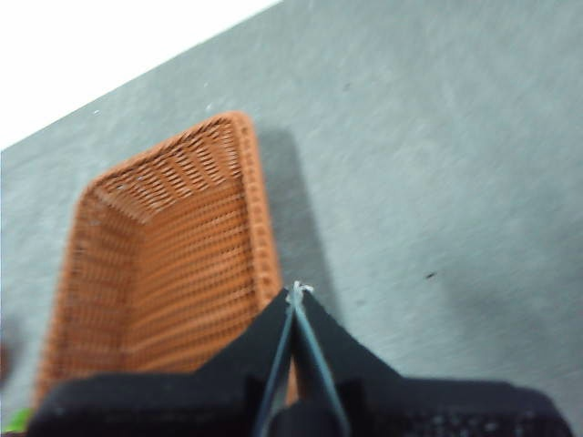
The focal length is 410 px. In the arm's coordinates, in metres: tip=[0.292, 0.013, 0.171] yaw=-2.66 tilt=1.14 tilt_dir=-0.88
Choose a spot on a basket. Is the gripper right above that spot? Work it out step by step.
Basket: at (165, 264)
Going straight down, the gripper lands at: (407, 425)
Offset right in the picture ≈ -0.190 m
Offset up in the picture ≈ 0.149 m
Picture right, in the arm's axes = (cos(yaw), sin(yaw)) = (cos(-2.66), sin(-2.66)) = (-0.886, -0.463)
Picture up, in the arm's axes = (-sin(yaw), cos(yaw)) = (0.463, -0.886)
Move = offset right × picture right + offset up × picture up = -0.190 × (-0.886, -0.463) + 0.149 × (0.463, -0.886) = (0.237, -0.044) m
New position = tip + move = (0.292, 0.013) + (0.237, -0.044) = (0.529, -0.031) m
Distance to move = √(0.237² + (-0.044)²) = 0.241 m
Lined up (within 0.02 m)? 0.241 ≥ 0.02, so no
